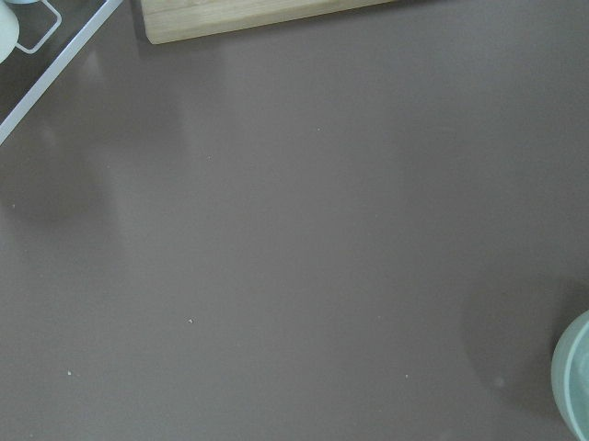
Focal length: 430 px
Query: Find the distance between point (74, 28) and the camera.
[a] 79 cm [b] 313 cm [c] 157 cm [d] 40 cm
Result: [d] 40 cm
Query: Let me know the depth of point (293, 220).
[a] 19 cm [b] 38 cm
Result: [b] 38 cm
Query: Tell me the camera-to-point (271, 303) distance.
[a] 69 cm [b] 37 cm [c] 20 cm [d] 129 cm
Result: [b] 37 cm
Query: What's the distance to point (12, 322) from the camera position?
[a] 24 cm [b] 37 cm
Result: [b] 37 cm
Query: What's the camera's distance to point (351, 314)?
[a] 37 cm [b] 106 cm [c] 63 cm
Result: [a] 37 cm
